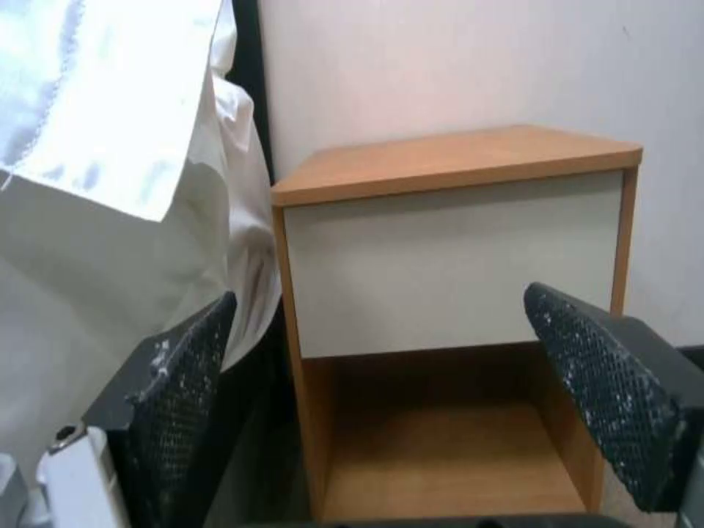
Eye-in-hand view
From the camera, how far is the surface at (352, 300)? -> 44.5 centimeters.
the depth at the surface at (524, 501)? -> 52.8 centimeters.
hey which is further back, the surface at (308, 449) or the surface at (519, 380) -> The surface at (519, 380).
